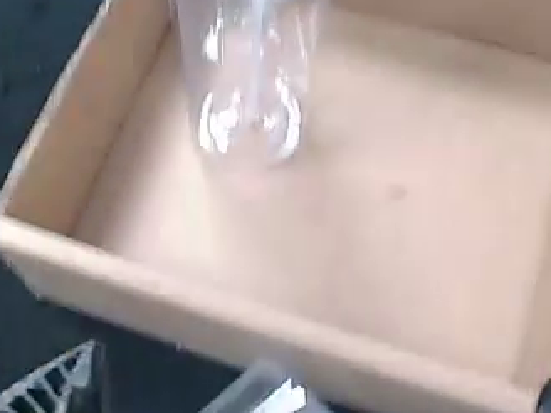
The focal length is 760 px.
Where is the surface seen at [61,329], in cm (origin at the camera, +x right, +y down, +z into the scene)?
(-6.9, 4.0, 23.9)

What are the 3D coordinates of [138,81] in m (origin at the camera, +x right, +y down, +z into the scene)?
(-0.050, -0.046, 0.275)

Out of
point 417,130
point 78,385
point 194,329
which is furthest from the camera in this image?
point 417,130

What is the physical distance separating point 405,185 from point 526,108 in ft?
0.168

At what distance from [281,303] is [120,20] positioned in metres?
0.107

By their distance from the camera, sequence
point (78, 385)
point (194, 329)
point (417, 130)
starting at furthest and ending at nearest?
1. point (417, 130)
2. point (194, 329)
3. point (78, 385)

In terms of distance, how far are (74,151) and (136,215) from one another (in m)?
0.032

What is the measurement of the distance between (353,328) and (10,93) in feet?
0.488

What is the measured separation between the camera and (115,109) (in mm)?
263

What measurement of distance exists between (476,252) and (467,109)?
0.172 ft

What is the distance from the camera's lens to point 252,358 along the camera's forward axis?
223 mm

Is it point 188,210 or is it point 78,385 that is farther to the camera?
point 188,210

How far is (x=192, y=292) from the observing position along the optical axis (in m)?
0.198

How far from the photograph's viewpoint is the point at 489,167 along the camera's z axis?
0.883 feet

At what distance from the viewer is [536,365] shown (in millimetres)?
228

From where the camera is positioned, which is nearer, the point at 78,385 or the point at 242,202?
the point at 78,385

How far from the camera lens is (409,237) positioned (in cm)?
25.9

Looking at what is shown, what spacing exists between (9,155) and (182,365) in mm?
98

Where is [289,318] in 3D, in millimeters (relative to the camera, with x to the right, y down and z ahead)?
(4, 29, 196)

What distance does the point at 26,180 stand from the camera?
21.6 cm

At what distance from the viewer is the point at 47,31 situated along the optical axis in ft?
0.930

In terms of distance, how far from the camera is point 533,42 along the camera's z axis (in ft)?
0.925

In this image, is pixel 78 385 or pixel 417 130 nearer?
pixel 78 385
